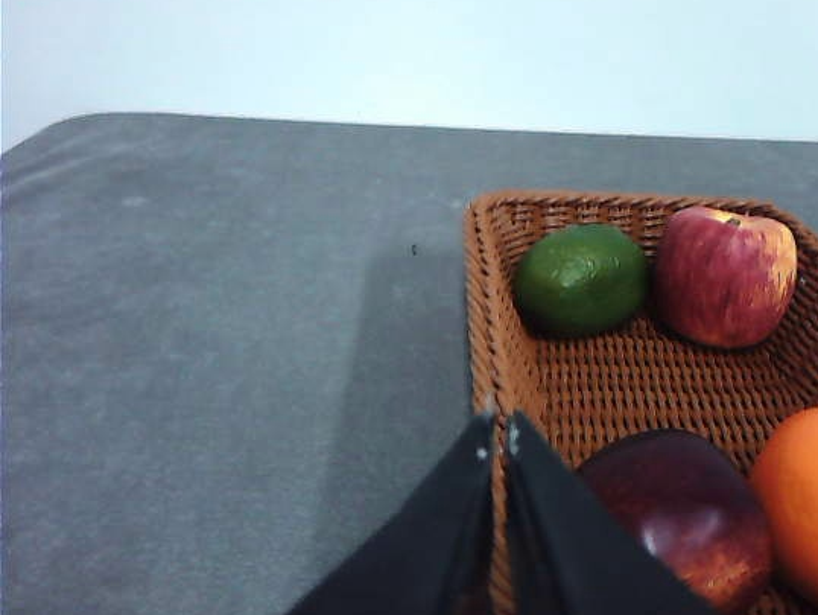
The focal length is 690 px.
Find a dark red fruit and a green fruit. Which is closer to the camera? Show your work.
Dark red fruit: pixel (684, 509), depth: about 19.9 cm
Green fruit: pixel (581, 280), depth: about 34.2 cm
Depths: 19.9 < 34.2
Answer: dark red fruit
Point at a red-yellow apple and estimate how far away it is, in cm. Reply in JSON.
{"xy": [726, 274], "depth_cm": 33.6}
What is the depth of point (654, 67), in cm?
72.2
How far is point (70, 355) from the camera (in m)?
0.350
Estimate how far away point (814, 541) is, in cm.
21.2
